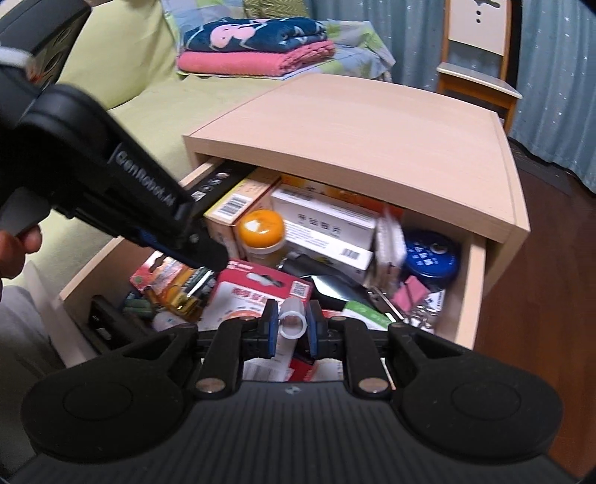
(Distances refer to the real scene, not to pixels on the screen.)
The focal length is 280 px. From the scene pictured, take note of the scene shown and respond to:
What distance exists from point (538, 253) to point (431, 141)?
0.927 meters

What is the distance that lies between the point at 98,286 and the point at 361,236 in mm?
234

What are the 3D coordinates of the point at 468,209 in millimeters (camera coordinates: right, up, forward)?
(123, 26, 176)

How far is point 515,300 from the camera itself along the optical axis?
0.656 meters

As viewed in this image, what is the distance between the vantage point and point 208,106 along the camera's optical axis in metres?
0.557

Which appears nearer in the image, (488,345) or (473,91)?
(488,345)

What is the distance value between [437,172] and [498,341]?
2.130ft

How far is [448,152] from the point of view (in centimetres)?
22.9

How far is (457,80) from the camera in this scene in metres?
0.900

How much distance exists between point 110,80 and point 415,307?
1.006m

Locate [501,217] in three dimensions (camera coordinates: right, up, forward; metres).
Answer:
(0.147, 0.020, 0.165)

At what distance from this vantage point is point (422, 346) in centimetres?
7.9

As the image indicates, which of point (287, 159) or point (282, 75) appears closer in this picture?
point (287, 159)

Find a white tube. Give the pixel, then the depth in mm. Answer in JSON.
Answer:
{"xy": [293, 323], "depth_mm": 129}

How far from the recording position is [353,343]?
0.082 m

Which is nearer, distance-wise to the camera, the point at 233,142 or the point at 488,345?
the point at 233,142

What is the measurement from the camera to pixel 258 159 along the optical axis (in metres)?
0.254

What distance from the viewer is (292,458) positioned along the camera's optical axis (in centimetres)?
3.6
